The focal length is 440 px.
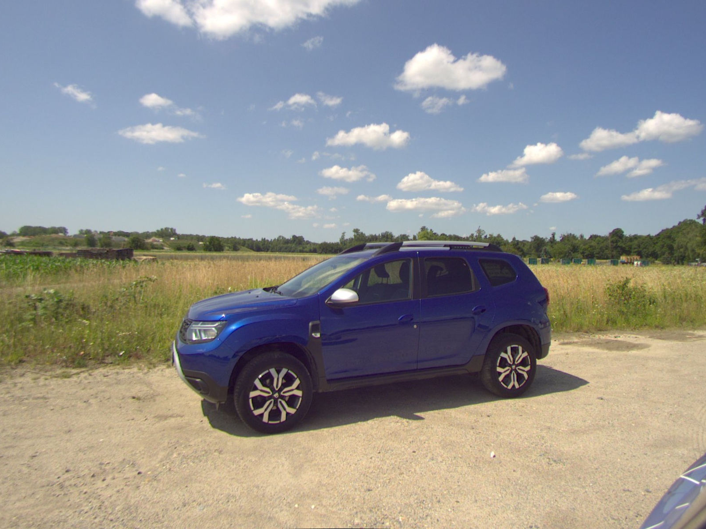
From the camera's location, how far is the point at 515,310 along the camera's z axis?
4841 millimetres

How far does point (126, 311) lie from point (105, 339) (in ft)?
6.19

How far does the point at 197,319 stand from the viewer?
13.0ft

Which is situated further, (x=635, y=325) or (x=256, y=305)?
(x=635, y=325)

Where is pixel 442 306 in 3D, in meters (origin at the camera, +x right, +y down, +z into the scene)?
(0.92, 0.41, 4.53)

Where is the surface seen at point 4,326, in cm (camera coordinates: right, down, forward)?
(-508, 87, 627)

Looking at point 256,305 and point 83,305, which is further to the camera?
point 83,305

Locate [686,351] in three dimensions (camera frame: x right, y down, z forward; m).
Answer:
(5.68, 1.42, 7.63)

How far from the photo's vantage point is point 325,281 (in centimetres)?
417

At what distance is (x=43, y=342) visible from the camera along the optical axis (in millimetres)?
6059

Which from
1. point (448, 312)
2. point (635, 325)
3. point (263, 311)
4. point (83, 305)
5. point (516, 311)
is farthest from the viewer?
point (635, 325)

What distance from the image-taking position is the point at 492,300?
4.78 m

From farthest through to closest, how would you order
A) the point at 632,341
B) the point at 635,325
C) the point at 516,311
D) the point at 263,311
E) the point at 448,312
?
the point at 635,325 → the point at 632,341 → the point at 516,311 → the point at 448,312 → the point at 263,311

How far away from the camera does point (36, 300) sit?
24.8 ft

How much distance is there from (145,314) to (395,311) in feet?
16.4

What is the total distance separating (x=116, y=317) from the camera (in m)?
7.08

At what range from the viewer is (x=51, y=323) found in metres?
6.84

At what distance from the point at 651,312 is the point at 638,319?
0.91 meters

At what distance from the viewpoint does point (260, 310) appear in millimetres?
3843

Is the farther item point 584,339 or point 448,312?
point 584,339

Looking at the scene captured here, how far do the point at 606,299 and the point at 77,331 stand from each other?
11.1 metres

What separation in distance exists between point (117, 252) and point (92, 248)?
263cm

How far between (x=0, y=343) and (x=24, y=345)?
0.32 m
